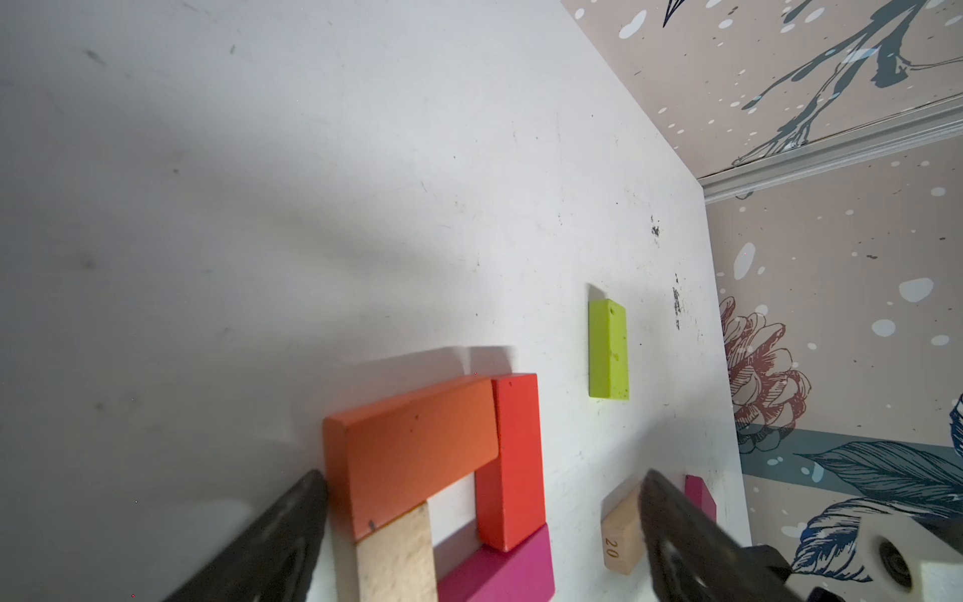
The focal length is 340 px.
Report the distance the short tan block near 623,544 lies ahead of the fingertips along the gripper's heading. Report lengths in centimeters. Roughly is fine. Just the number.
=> 5
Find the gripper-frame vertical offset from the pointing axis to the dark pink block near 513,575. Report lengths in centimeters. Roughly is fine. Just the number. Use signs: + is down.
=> 6
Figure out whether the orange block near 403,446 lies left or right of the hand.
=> left
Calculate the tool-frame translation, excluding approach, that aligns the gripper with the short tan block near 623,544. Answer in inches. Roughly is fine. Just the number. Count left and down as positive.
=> -3, 5
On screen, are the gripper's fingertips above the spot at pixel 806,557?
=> Yes.
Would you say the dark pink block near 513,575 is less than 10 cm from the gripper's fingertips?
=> Yes.
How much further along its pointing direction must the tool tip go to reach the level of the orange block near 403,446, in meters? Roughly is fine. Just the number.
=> 0.01
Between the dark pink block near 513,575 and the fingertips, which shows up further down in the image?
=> The dark pink block near 513,575.
